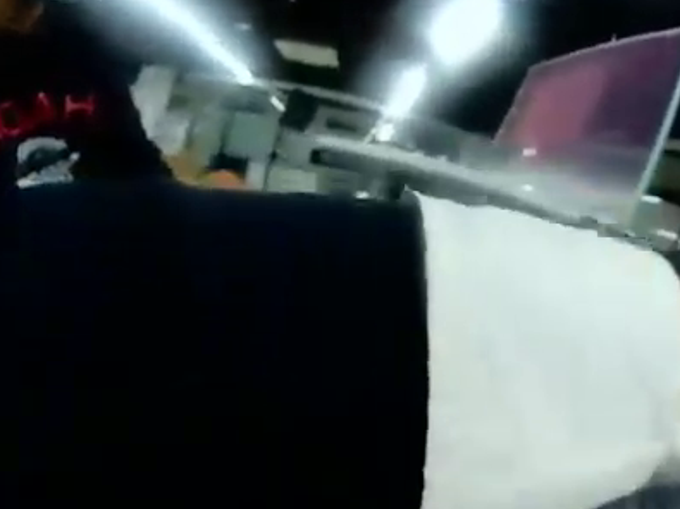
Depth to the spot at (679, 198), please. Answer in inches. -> 91.7
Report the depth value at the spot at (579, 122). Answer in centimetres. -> 32.5
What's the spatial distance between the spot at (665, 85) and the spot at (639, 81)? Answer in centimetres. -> 3.8
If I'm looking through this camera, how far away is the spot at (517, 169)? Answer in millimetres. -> 431
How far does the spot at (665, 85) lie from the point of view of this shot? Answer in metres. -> 0.205
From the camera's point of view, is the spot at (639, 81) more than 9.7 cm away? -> yes
